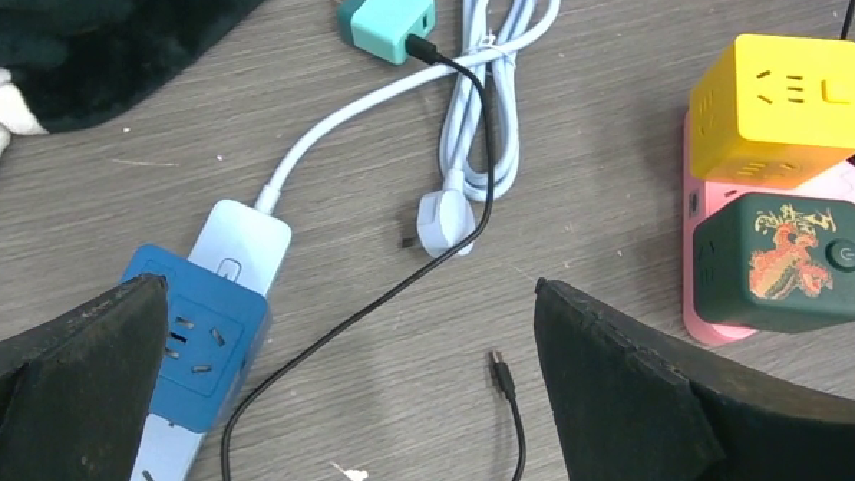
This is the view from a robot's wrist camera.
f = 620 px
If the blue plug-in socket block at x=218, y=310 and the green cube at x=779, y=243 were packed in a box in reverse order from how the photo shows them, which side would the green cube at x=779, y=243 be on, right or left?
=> Left
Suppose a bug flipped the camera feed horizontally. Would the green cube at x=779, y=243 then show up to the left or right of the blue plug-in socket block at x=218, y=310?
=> Left
